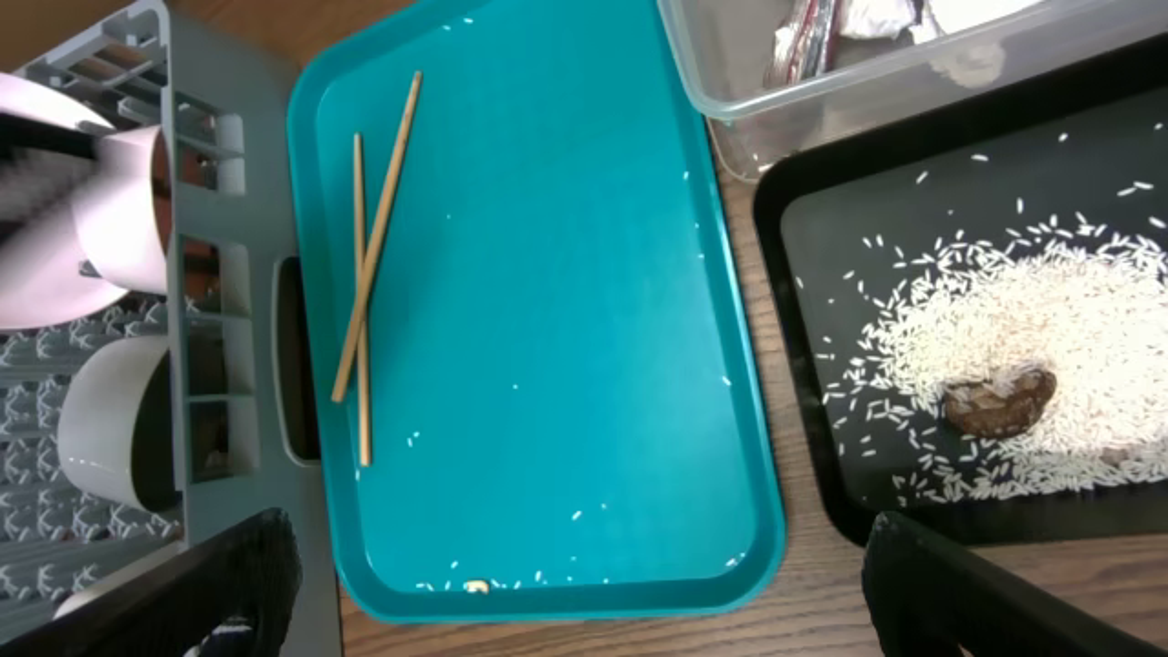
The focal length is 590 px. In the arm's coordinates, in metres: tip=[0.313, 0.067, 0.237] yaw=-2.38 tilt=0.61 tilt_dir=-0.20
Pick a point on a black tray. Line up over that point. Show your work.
Black tray: at (1097, 101)
Where the gripper would land: (746, 417)
Gap right in the image ≈ 0.154 m
Gap up in the image ≈ 0.146 m
Image right, in the arm's axes = (cos(yaw), sin(yaw)) = (cos(-2.38), sin(-2.38)) = (-0.724, -0.690)
Image up, in the arm's axes = (-sin(yaw), cos(yaw)) = (0.690, -0.724)
Move = gap right * image right + gap up * image up = 0.154 * (-0.724, -0.690) + 0.146 * (0.690, -0.724) = (-0.011, -0.212) m
Goal = tip + move = (0.313, 0.067) + (-0.011, -0.212) = (0.302, -0.145) m
Distance to move = sqrt((-0.011)^2 + (-0.212)^2) = 0.212 m
Lined up to begin with (within 0.02 m)? 0.212 >= 0.02, so no
